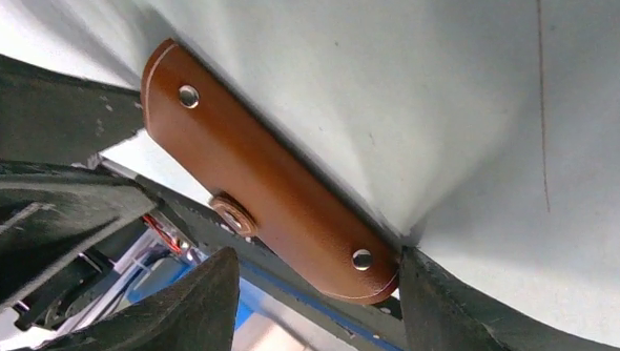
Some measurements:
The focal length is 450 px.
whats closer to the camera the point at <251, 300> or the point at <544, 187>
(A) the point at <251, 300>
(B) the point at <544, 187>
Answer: B
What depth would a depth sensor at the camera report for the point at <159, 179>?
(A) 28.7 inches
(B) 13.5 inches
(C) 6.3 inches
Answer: B
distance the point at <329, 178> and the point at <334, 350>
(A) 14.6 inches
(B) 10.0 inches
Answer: A
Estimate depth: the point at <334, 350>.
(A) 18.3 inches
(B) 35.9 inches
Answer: A
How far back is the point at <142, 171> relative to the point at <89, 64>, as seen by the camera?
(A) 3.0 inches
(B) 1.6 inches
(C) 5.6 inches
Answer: C
